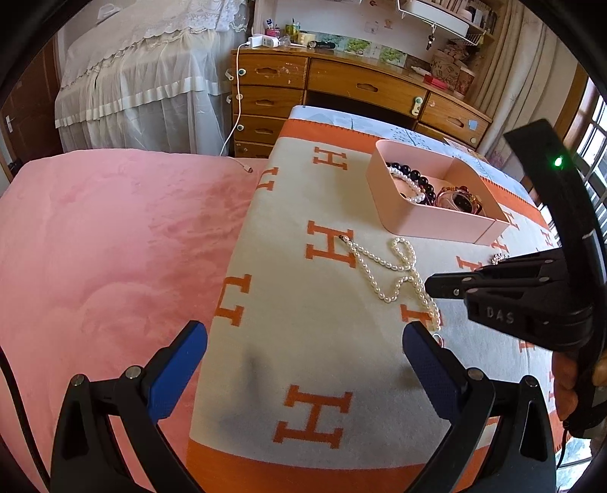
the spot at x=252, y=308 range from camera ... 17.3 cm.
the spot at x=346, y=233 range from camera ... 22.5 cm.
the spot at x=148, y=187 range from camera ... 41.2 cm.
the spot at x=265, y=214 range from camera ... 22.6 cm.
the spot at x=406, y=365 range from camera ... 15.8 cm.
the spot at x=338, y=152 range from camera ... 30.8 cm.
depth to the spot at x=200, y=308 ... 29.7 cm.
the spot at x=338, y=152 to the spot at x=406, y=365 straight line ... 28.2 cm.
